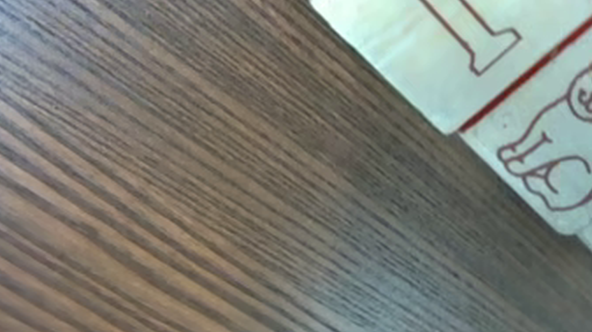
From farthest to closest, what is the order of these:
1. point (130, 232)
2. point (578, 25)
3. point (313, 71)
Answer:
1. point (130, 232)
2. point (313, 71)
3. point (578, 25)

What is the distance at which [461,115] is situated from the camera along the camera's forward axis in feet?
0.27

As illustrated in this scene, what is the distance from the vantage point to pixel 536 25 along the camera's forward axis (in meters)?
0.07

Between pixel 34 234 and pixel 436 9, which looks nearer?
pixel 436 9

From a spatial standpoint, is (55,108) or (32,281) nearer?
(55,108)

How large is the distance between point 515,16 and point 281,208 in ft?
0.23

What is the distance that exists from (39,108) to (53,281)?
0.05 metres

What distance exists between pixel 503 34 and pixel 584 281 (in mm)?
91

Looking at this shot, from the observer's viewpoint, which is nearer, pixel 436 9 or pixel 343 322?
pixel 436 9

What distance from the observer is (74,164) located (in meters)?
0.13

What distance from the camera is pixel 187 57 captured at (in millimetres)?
113

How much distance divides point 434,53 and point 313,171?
5.2cm

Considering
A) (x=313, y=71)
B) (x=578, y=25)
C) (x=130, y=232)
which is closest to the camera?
(x=578, y=25)

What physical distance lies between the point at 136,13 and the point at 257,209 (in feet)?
0.15

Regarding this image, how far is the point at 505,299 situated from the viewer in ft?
0.46

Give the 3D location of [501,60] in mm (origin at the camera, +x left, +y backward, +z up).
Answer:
(-29, -78, 15)

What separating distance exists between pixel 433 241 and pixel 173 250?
0.199ft

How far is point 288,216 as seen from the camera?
13.1 cm

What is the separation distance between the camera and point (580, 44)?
0.07 metres

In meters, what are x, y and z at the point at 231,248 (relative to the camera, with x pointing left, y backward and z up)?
(0.014, -0.136, -0.019)

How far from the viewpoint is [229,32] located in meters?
0.11

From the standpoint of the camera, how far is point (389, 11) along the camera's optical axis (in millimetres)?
76

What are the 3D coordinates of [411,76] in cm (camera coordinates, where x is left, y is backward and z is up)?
(-1.7, -8.0, 1.3)
